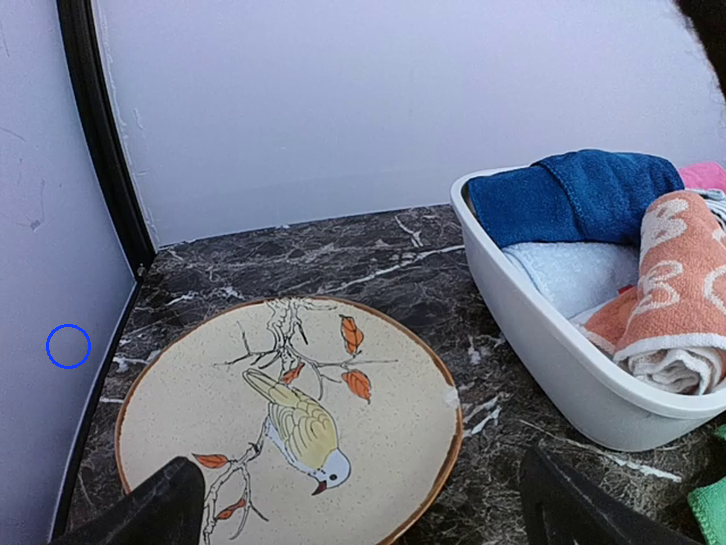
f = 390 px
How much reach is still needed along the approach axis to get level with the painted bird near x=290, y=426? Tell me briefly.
3.7 inches from the fingertips.
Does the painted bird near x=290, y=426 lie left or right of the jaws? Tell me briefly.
Left.
